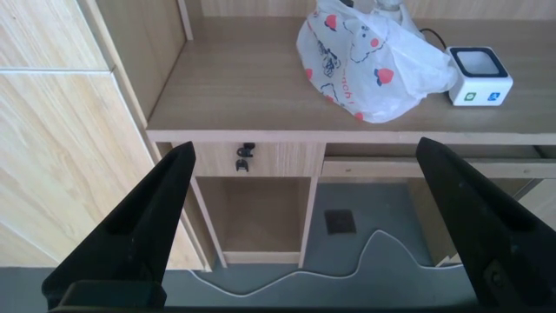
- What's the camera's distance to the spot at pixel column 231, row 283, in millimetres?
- Maybe 912 millimetres.
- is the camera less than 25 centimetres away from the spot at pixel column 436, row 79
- Nope.
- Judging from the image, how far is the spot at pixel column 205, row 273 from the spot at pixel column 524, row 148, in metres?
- Around 0.898 metres, point to point.
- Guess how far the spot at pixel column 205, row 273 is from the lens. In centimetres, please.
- About 92.4 centimetres from the camera.
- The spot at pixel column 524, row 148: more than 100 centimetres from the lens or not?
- Nope.
